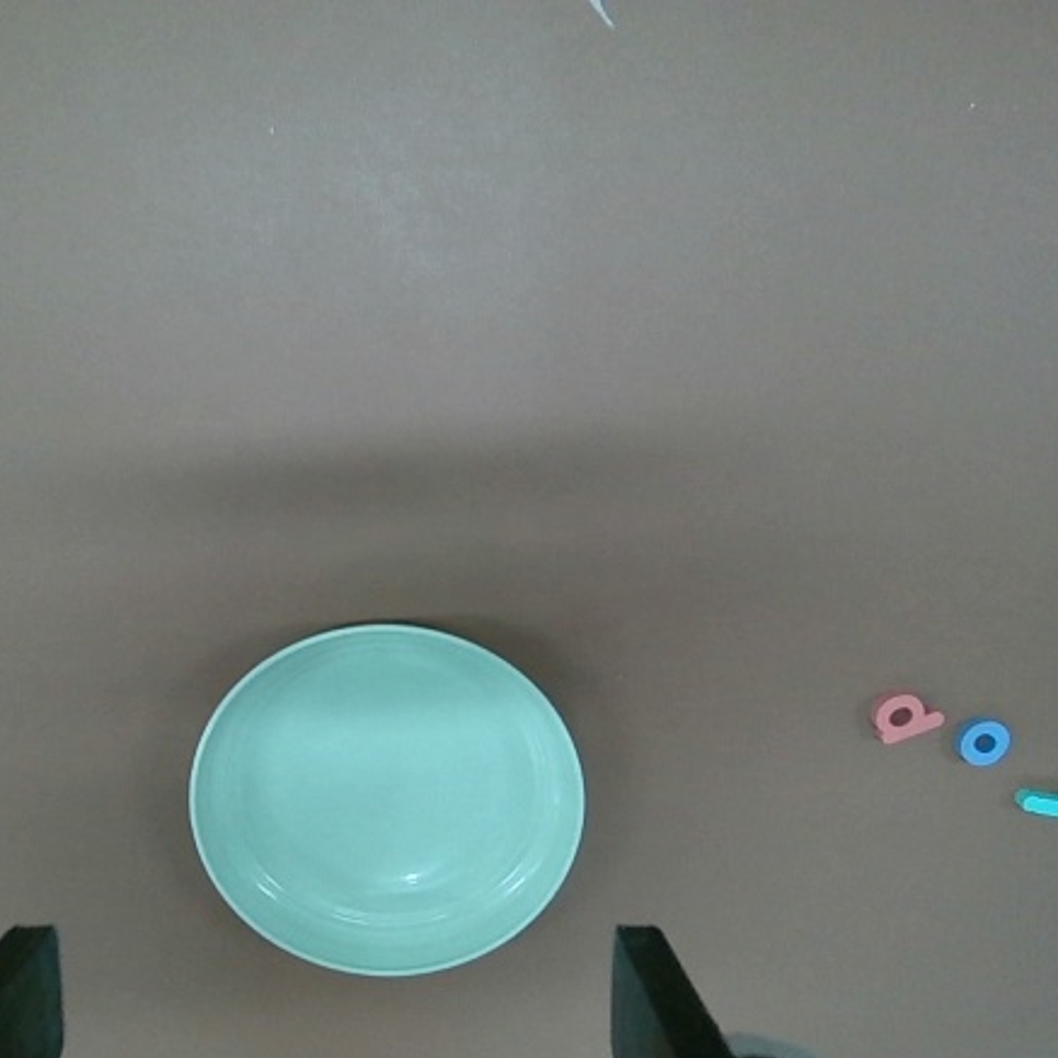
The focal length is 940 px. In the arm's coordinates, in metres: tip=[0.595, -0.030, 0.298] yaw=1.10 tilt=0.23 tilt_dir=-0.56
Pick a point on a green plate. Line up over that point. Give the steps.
Green plate: pixel (386, 780)
Spot straight below the gripper: (387, 523)
Gap right in the picture ≈ -0.004 m
Gap up in the picture ≈ -0.136 m
Picture right, in the arm's axes = (cos(yaw), sin(yaw)) = (cos(1.10), sin(1.10)) = (0.454, 0.891)
Picture up, in the arm's axes = (-sin(yaw), cos(yaw)) = (-0.891, 0.454)
Move = gap right · picture right + gap up · picture up = -0.004 · (0.454, 0.891) + (-0.136) · (-0.891, 0.454) = (0.119, -0.065) m
New position = tip + move = (0.595, -0.030) + (0.119, -0.065) = (0.714, -0.095) m
Distance to move = √(0.119² + (-0.065)²) = 0.136 m
Lined up to begin with (within 0.02 m)? 0.136 ≥ 0.02, so no
